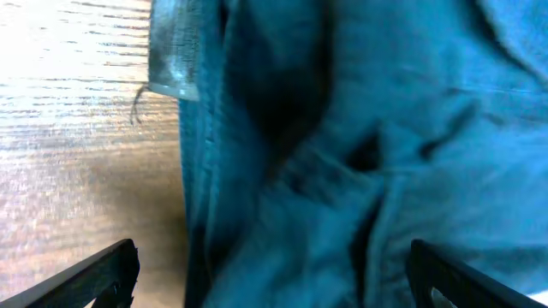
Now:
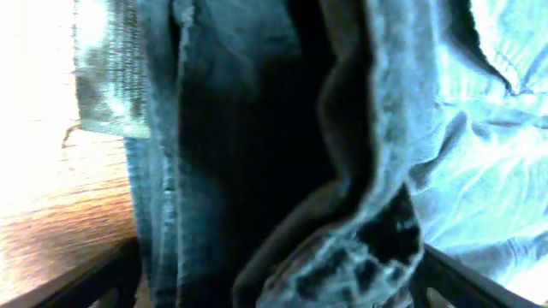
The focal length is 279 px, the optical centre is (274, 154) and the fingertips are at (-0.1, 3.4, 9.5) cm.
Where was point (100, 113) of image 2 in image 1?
[163, 78]
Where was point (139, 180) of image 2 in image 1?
[187, 136]
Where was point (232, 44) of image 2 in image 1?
[266, 26]
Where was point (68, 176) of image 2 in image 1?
[135, 127]
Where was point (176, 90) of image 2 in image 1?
[221, 59]
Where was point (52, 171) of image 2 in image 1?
[123, 122]
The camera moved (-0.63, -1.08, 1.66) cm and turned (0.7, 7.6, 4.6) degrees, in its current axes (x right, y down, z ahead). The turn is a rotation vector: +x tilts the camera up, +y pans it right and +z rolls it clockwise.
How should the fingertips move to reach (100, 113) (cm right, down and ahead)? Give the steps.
Match in image 1: (163, 78)
Lens distortion: small
Corrected for the turn = (163, 78) rotated by (-0.7, -7.6, -4.6) degrees = (112, 88)
Disparity in y = 88 - 113 = -25 px
Pixels from centre = 88 - 154 = -66 px
Depth = (focal length · move down - pixels from centre · move ahead) / disparity = (279 · (-1.08) - (-66) · 1.66) / (-25) = (-301.32 - (-109.56)) / (-25) = -191.76 / (-25) = 7.7 cm
Right of the camera = (x - centre x) · depth / focal length = (100 - 274) · 7.7 / 279 = -4.8 cm
Down from the camera = (y - centre y) · depth / focal length = (113 - 154) · 7.7 / 279 = -1.1 cm
From the fingertips = (right, down, depth) - fingertips = (-4.8, -1.1, 7.7) - (-0.1, 3.4, 9.5) = (-4.7, -4.5, -1.8) cm
Would closing now pinch that exact spot? no
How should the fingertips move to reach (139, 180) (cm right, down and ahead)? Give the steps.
Match in image 1: (187, 136)
Lens distortion: small
Corrected for the turn = (187, 136) rotated by (-0.7, -7.6, -4.6) degrees = (143, 147)
Disparity in y = 147 - 180 = -33 px
Pixels from centre = 147 - 154 = -7 px
Depth = (focal length · move down - pixels from centre · move ahead) / disparity = (279 · (-1.08) - (-7) · 1.66) / (-33) = (-301.32 - (-11.62)) / (-33) = -289.7 / (-33) = 8.8 cm
Right of the camera = (x - centre x) · depth / focal length = (139 - 274) · 8.8 / 279 = -4.3 cm
Down from the camera = (y - centre y) · depth / focal length = (180 - 154) · 8.8 / 279 = 0.8 cm
From the fingertips = (right, down, depth) - fingertips = (-4.3, 0.8, 8.8) - (-0.1, 3.4, 9.5) = (-4.2, -2.6, -0.7) cm
Would closing now pinch that exact spot? no
